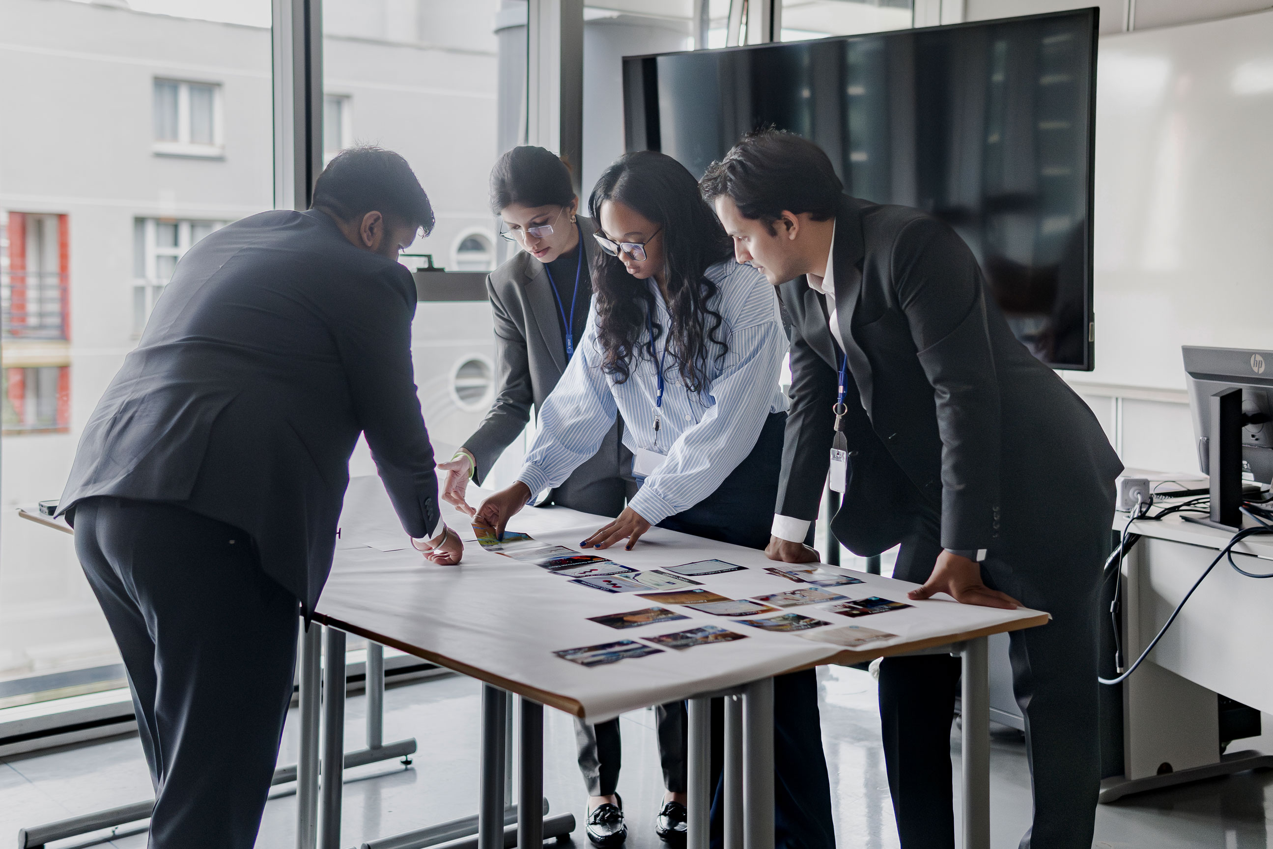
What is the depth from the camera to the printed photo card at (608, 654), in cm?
143.8
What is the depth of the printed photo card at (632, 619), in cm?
161.3
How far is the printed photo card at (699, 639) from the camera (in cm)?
150.6
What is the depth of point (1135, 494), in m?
2.729
